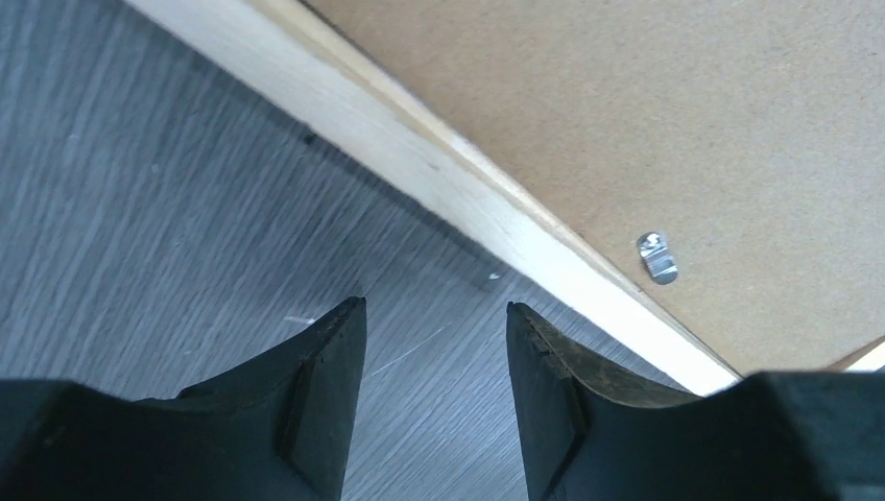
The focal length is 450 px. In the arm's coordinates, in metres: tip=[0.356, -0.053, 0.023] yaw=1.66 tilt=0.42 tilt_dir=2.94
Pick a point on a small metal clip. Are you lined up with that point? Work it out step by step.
Small metal clip: pixel (649, 244)
Going straight down, the gripper lands at: (432, 294)
Offset right in the picture: about 0.072 m
Offset up in the picture: about 0.019 m
Picture right, in the arm's axes = (cos(yaw), sin(yaw)) = (cos(1.66), sin(1.66)) = (-0.089, 0.996)
Picture up, in the arm's axes = (-sin(yaw), cos(yaw)) = (-0.996, -0.089)
Move = offset right * picture right + offset up * picture up = 0.072 * (-0.089, 0.996) + 0.019 * (-0.996, -0.089) = (-0.025, 0.070) m
New position = tip + move = (0.356, -0.053) + (-0.025, 0.070) = (0.331, 0.017) m
Length of the move = sqrt((-0.025)^2 + 0.070^2) = 0.074 m
Lined up (within 0.02 m)? 0.074 >= 0.02, so no
